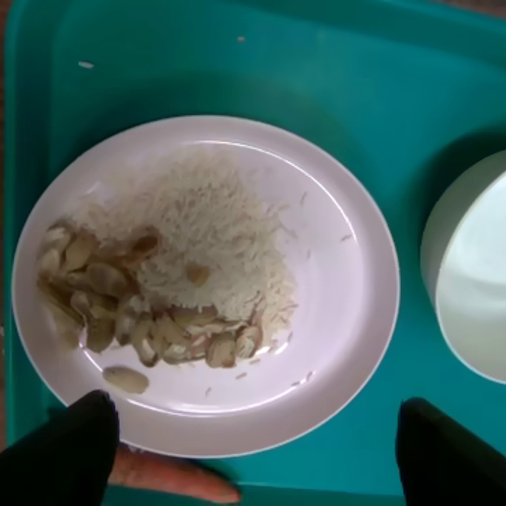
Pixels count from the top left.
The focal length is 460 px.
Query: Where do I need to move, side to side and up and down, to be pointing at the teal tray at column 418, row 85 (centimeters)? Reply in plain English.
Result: The offset is 7.4 centimetres to the right and 5.0 centimetres up.
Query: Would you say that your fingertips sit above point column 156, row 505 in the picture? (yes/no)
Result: Yes.
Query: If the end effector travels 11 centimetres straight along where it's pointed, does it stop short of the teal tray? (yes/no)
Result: yes
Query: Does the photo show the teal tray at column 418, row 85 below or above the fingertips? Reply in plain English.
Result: The teal tray at column 418, row 85 appears above the fingertips in the photo.
